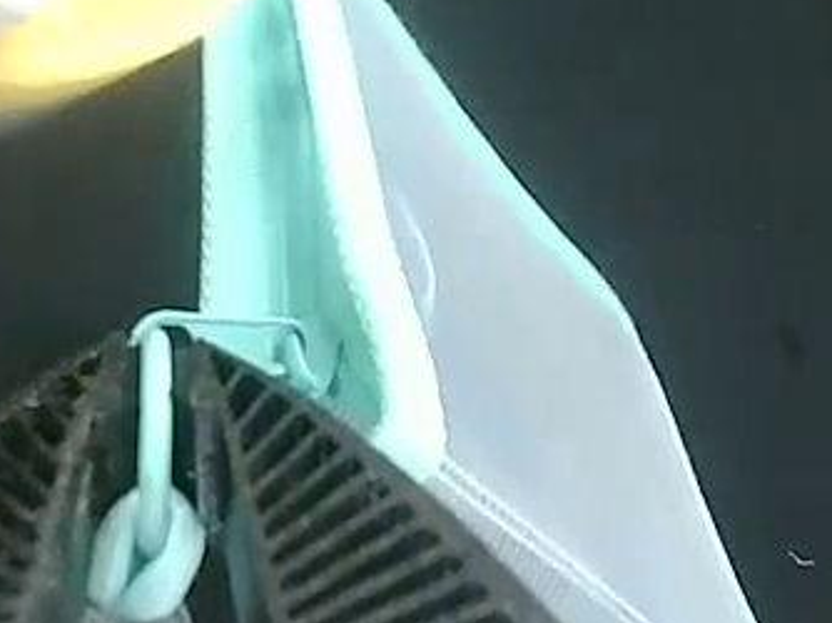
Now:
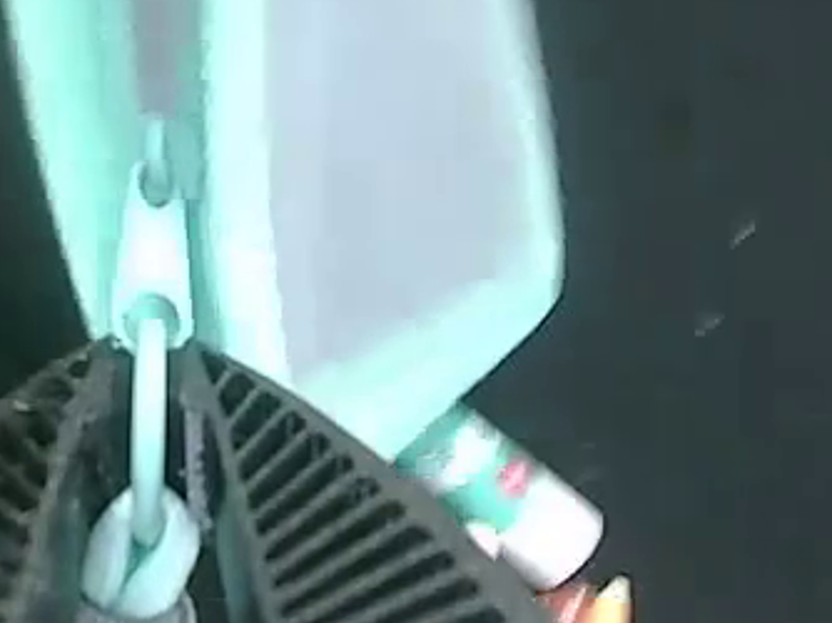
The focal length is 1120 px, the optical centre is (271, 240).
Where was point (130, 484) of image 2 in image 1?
moved
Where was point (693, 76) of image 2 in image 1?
[818, 292]
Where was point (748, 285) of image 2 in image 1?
out of view
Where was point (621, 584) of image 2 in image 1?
out of view
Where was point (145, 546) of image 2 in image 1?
moved
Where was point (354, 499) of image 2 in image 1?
on the gripper
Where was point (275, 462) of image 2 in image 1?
on the gripper
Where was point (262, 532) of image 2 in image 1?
on the gripper
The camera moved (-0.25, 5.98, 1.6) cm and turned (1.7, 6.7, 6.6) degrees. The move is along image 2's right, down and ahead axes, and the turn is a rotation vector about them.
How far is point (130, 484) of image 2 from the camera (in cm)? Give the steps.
In image 1: it moved, so can't triangulate
Depth by eye ≈ 12.6 cm
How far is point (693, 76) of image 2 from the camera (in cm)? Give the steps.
In image 1: (818, 292)
Lens distortion: small
Corrected for the turn = (818, 292) rotated by (-1.7, -6.7, -6.6) degrees = (669, 269)
Disparity in y = 269 − 76 = 193 px
Pixels from centre = 269 − 240 = 29 px
Depth = (focal length × move down − pixels from centre × move ahead) ÷ disparity = (1120 × 5.98 − 29 × 1.6) ÷ 193 = (6697.6 − 46.4) ÷ 193 = 6651.2 ÷ 193 = 34.5 cm
